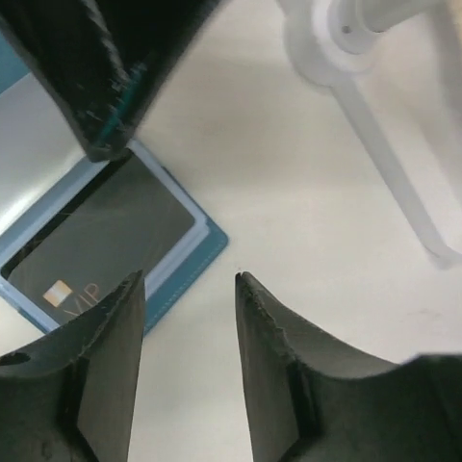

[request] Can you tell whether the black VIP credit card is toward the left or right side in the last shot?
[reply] left
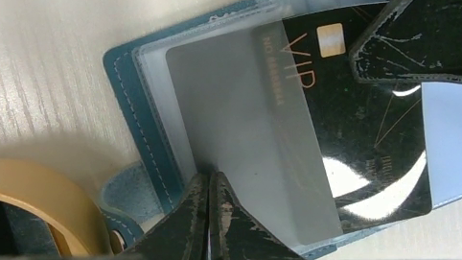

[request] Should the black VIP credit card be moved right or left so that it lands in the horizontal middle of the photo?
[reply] left
